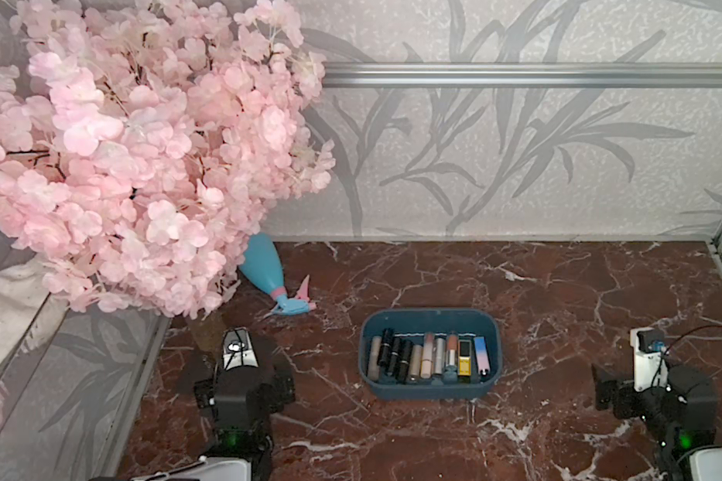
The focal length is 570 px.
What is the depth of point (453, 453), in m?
0.930
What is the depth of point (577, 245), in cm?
123.2
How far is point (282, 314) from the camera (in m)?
1.106
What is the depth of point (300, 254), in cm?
121.5
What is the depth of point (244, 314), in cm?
111.4
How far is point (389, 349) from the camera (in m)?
1.026
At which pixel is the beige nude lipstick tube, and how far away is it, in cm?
(373, 372), 100.6 cm
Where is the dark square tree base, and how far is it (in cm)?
(203, 378), 85.4 cm
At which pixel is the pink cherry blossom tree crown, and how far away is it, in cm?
(159, 189), 64.8 cm
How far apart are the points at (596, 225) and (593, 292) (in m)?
0.188
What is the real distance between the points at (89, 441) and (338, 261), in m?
0.549
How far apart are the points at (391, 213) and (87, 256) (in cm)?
67.9
